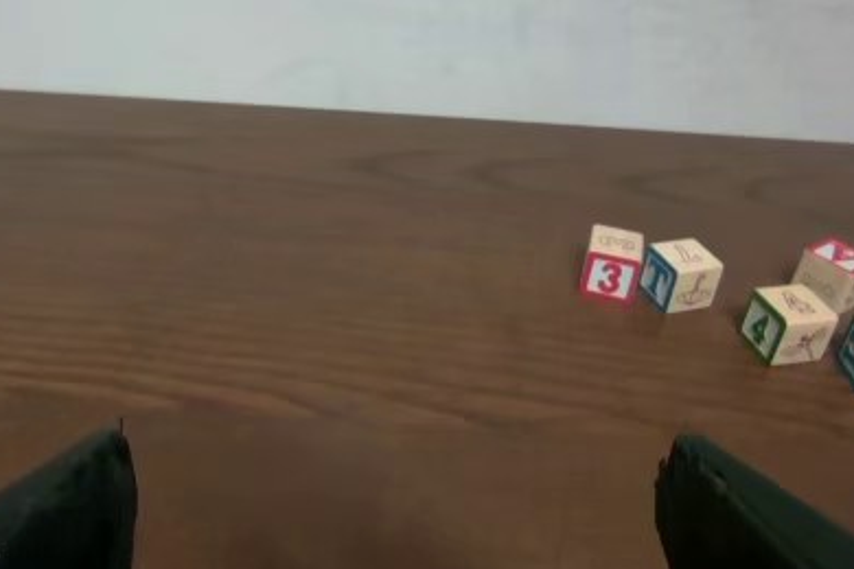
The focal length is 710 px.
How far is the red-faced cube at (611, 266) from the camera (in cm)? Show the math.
True size: about 3.8 cm
Edge pixels: (606, 295), (619, 231)
Apparent size = sqrt((619 - 606)^2 + (295 - 231)^2) = 65 px
Depth = focal length * true size / apparent size = 710 * 3.8 / 65 = 41.5 cm
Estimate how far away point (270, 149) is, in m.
0.555
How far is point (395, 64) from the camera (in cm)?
60.8
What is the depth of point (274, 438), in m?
0.307
